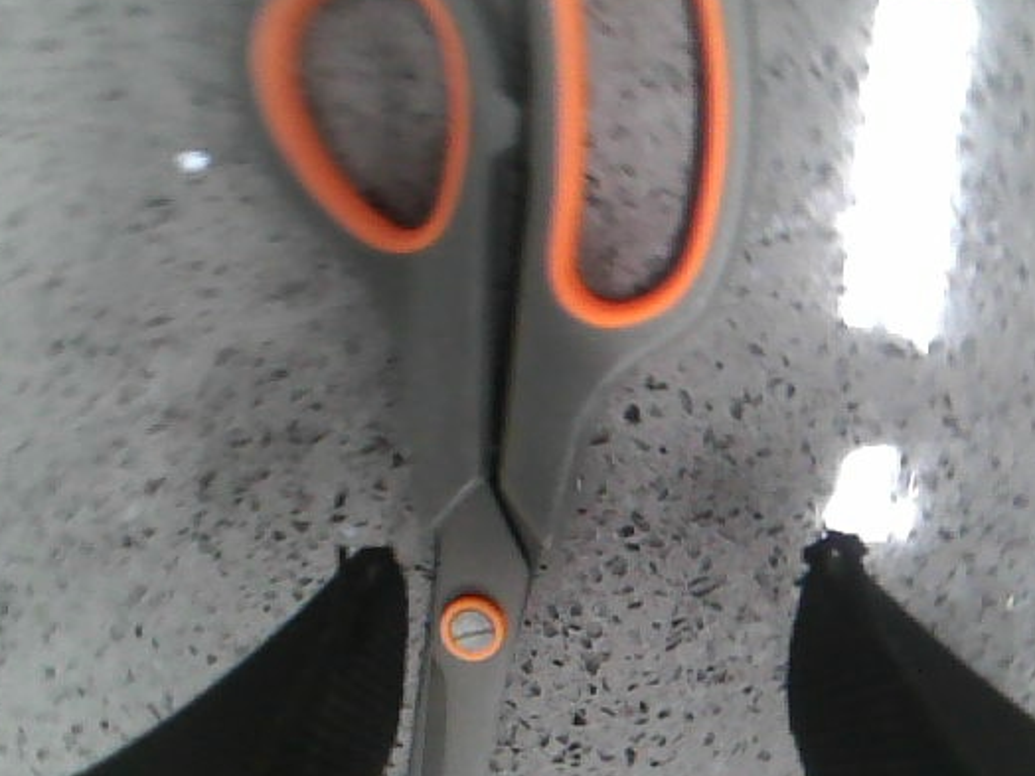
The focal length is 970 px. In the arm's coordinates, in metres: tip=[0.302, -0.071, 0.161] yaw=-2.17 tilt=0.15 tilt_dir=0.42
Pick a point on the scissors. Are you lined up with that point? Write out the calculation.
Scissors: at (504, 403)
Spot straight below the gripper: (634, 466)
Gap right in the image ≈ -0.020 m
Gap up in the image ≈ 0.012 m
Image right, in the arm's axes = (cos(yaw), sin(yaw)) = (cos(-2.17), sin(-2.17)) = (-0.564, -0.826)
Image up, in the arm's axes = (-sin(yaw), cos(yaw)) = (0.826, -0.564)
Move = gap right × image right + gap up × image up = -0.020 × (-0.564, -0.826) + 0.012 × (0.826, -0.564) = (0.021, 0.010) m
Goal = tip + move = (0.302, -0.071) + (0.021, 0.010) = (0.323, -0.061) m
Length of the move = √(0.021² + 0.010²) = 0.023 m
Lined up (within 0.02 m)? 0.023 ≥ 0.02, so no
